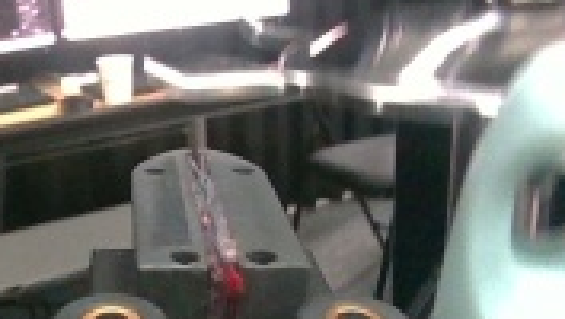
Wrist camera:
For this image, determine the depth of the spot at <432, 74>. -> About 0.122 m.
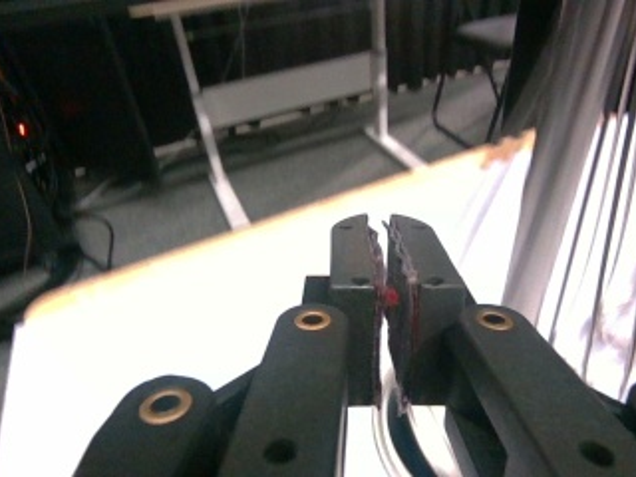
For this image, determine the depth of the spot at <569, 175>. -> About 0.152 m.
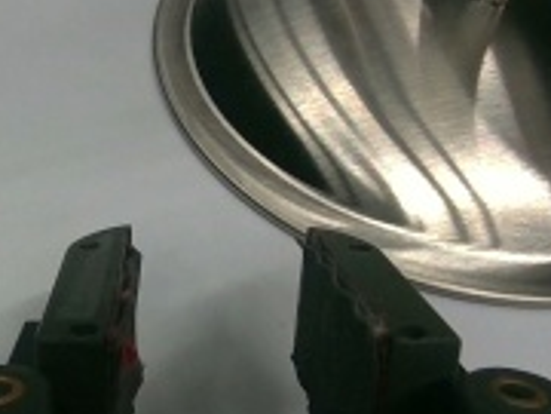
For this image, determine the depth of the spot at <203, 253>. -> About 0.132 m.
